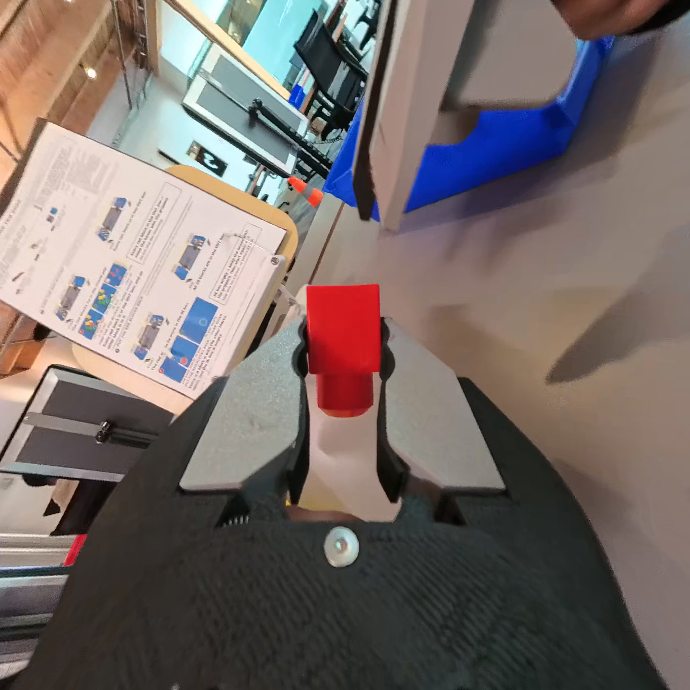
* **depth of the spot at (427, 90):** 0.09 meters
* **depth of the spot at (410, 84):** 0.08 meters
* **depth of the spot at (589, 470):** 0.16 meters
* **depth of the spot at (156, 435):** 0.79 meters
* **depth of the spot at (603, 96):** 0.24 meters
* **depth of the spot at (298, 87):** 2.58 meters
